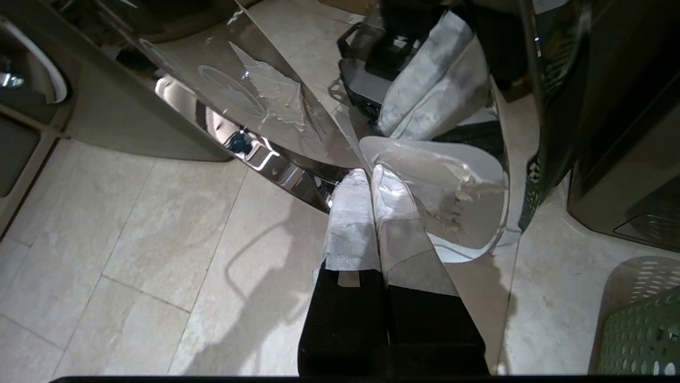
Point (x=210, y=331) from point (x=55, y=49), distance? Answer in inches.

25.1 in.

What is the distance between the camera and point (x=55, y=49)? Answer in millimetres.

562 mm.

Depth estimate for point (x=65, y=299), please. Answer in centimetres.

97.8 cm.

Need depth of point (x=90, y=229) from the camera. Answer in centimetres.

104.9 cm.

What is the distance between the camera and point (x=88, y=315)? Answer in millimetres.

930 mm.

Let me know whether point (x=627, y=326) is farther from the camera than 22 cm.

Yes.

